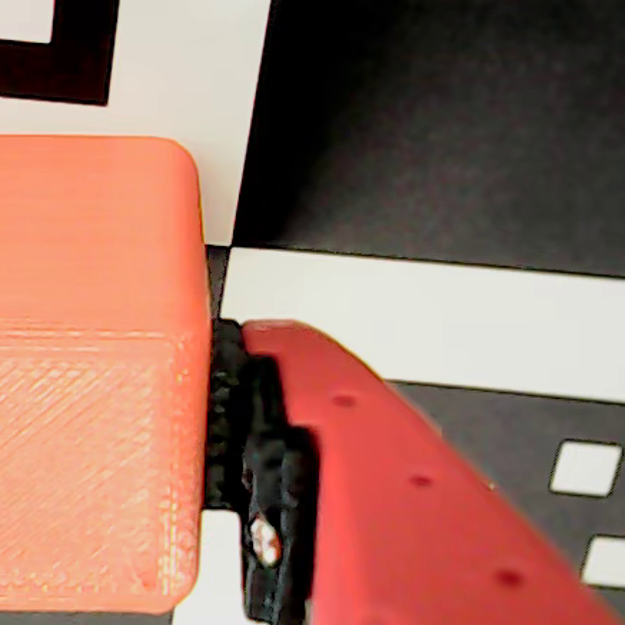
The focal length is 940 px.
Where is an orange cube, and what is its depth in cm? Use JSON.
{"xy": [35, 479], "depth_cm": 5.1}
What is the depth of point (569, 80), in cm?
5.7
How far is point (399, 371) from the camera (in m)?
0.064
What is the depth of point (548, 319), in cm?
6.3
